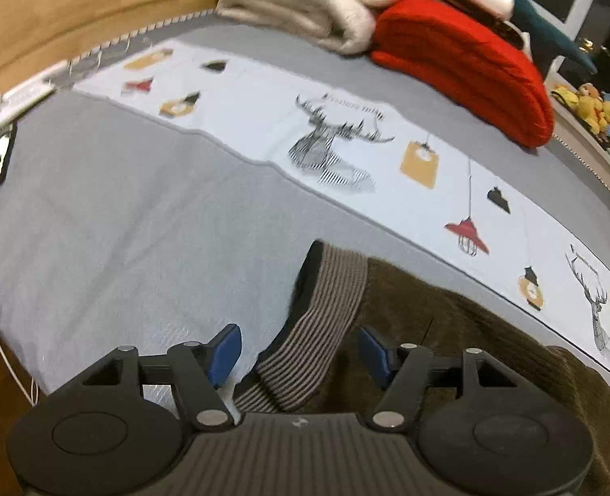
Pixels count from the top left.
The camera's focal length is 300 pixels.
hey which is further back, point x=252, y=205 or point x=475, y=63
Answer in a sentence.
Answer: From the camera's viewpoint, the farther of point x=252, y=205 and point x=475, y=63 is point x=475, y=63.
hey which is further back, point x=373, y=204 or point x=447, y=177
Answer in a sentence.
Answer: From the camera's viewpoint, the farther of point x=373, y=204 and point x=447, y=177 is point x=447, y=177.
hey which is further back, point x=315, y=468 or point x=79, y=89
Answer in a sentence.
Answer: From the camera's viewpoint, the farther of point x=315, y=468 and point x=79, y=89 is point x=79, y=89.
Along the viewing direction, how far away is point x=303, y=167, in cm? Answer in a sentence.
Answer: From the viewpoint of this photo, point x=303, y=167 is 38.3cm away.
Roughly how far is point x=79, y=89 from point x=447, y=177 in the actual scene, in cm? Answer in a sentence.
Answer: The straight-line distance between point x=79, y=89 and point x=447, y=177 is 73.7cm.
